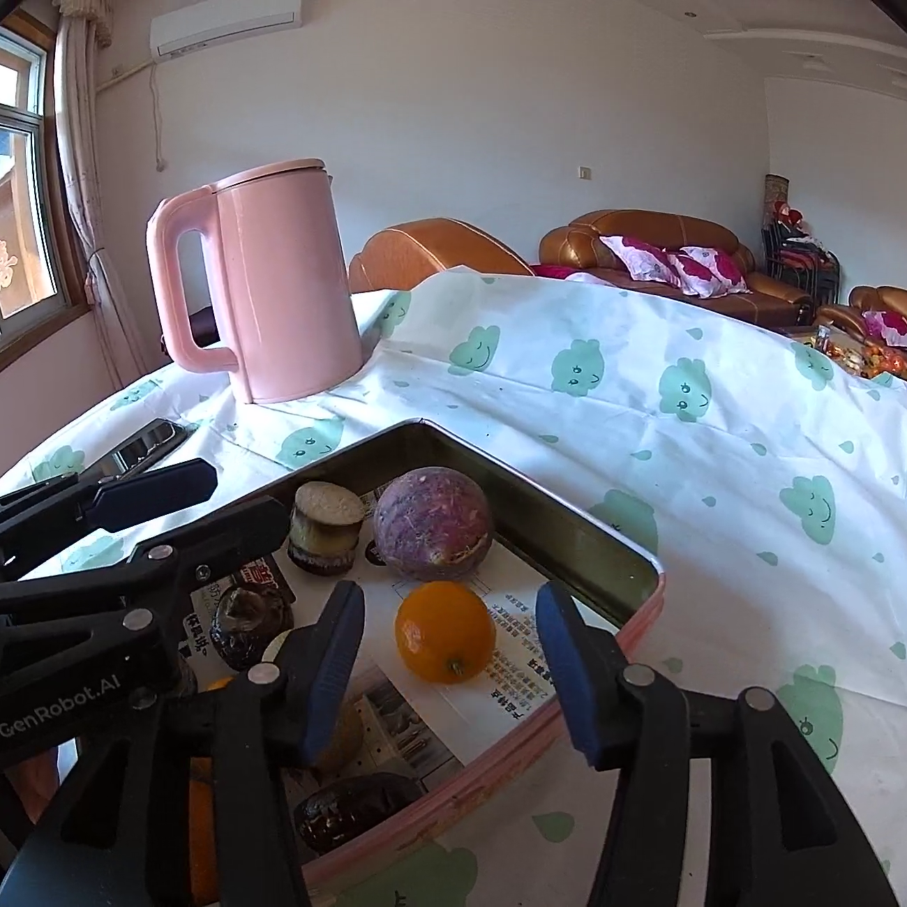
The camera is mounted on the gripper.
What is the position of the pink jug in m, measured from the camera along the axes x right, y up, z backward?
-0.140, 0.139, -0.332

